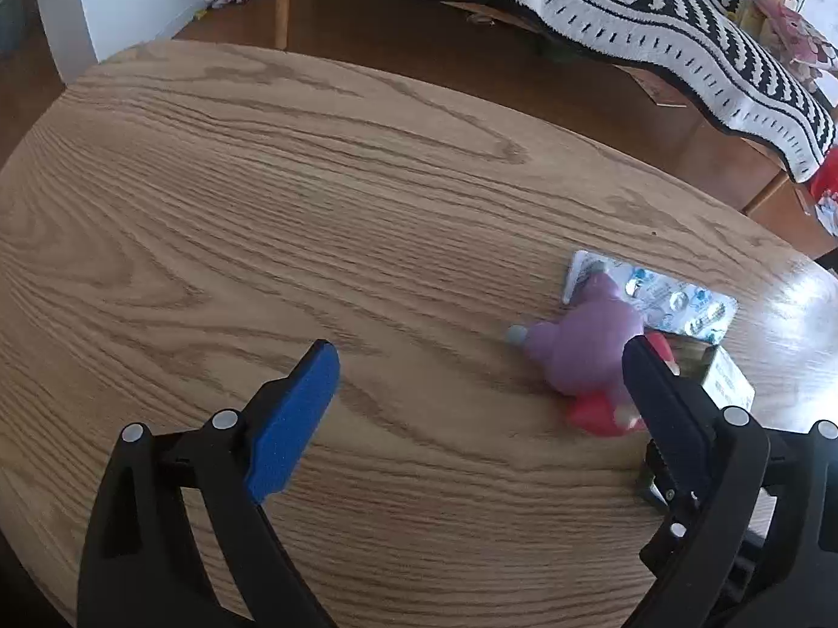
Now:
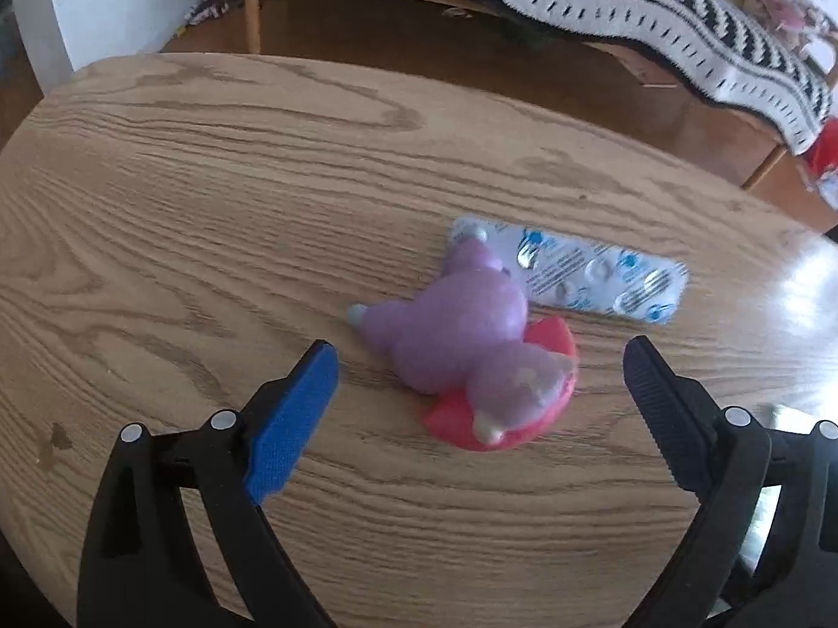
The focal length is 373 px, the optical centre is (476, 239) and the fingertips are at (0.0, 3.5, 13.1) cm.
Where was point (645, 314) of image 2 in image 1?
[705, 336]
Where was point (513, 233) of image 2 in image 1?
[625, 269]
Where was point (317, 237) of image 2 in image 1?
[453, 261]
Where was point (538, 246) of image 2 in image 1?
[642, 280]
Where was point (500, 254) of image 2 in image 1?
[620, 287]
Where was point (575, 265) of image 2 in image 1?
[664, 297]
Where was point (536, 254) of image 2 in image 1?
[639, 287]
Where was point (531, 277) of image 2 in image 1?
[633, 304]
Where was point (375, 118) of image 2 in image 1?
[487, 149]
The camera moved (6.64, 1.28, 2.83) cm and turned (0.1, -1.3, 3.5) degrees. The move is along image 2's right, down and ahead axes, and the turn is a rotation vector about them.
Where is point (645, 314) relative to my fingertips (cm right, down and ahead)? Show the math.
In image 1: (705, 336)
Lens distortion: too large to triangulate
Depth ≈ 15.3 cm
Right of the camera ≈ 7.6 cm
Down from the camera ≈ 3.4 cm
Offset = (right, down, depth) − fingertips = (7.6, 3.4, 15.3) − (0.0, 3.5, 13.1) = (7.6, -0.1, 2.2) cm
Would closing now pinch that exact spot? no
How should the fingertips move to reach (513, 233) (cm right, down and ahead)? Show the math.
In image 1: (625, 269)
Lens distortion: too large to triangulate
Depth ≈ 15.2 cm
Right of the camera = (x − centre x) × depth ÷ focal length = (513 − 476) × 15.2 ÷ 373 = 1.5 cm
Down from the camera = (y − centre y) × depth ÷ focal length = (233 − 239) × 15.2 ÷ 373 = -0.2 cm
Offset = (right, down, depth) − fingertips = (1.5, -0.2, 15.2) − (0.0, 3.5, 13.1) = (1.5, -3.7, 2.1) cm
Would closing now pinch that exact spot? no
